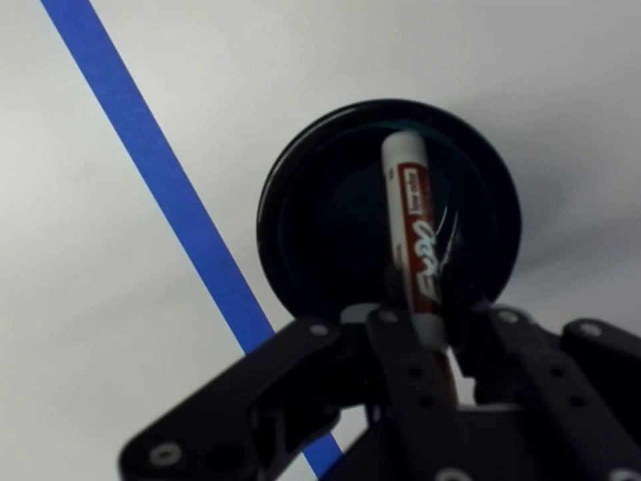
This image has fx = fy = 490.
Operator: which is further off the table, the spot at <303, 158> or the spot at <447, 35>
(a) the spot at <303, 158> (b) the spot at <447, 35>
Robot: (a)
